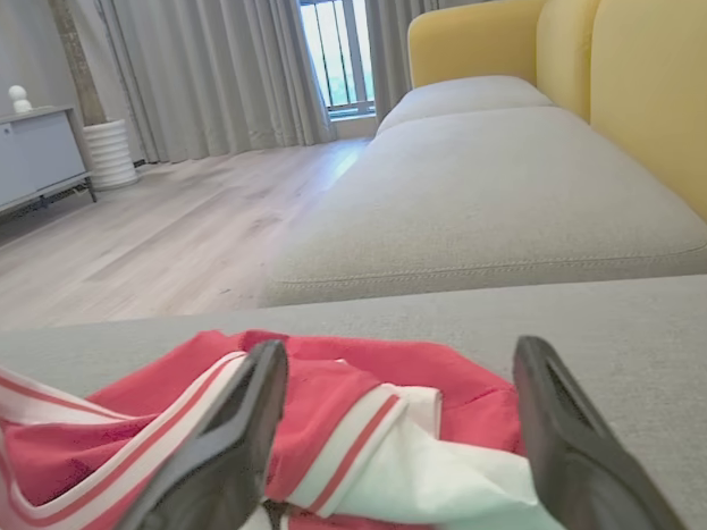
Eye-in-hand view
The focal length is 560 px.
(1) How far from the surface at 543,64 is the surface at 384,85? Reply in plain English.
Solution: roughly 1.49 m
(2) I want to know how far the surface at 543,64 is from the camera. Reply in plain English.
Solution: 2.32 m.
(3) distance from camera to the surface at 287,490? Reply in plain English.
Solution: Its depth is about 0.20 m.
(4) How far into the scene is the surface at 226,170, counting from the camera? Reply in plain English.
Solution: 3.41 m, roughly.
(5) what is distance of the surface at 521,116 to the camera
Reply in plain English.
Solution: It's 1.33 m away.
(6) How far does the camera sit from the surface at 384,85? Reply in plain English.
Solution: I'd say 3.66 m.
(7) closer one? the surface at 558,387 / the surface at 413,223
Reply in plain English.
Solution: The surface at 558,387 is closer.
